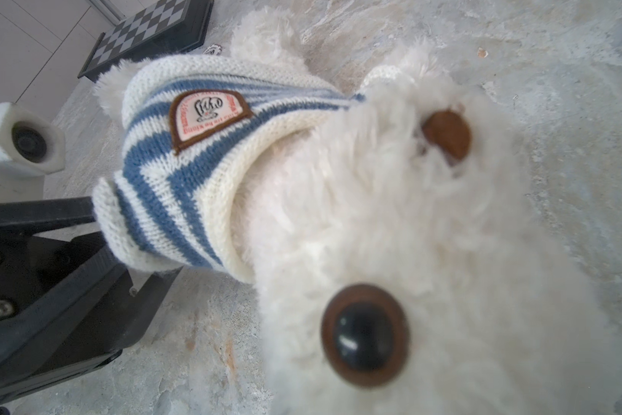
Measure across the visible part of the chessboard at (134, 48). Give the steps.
True span ~ 25.8 cm
Endpoints: (87, 77), (213, 2)
Apparent span = sqrt((213 - 87)**2 + (77 - 2)**2) = 147 px
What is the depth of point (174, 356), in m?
0.21
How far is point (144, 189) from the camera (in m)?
0.09
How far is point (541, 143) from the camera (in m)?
0.18
